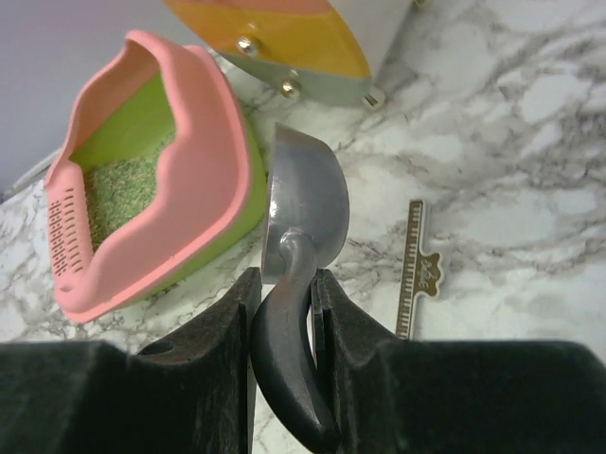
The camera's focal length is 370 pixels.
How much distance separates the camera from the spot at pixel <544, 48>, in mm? Roughly 349 mm
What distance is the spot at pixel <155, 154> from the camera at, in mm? Roughly 594 mm
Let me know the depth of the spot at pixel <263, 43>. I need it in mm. Roughly 346 mm
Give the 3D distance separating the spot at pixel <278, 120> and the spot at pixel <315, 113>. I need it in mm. Roughly 55 mm
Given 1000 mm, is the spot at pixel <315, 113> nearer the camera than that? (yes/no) Yes
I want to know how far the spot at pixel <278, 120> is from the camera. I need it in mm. Roughly 491 mm
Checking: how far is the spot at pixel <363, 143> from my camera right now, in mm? Roughly 423 mm
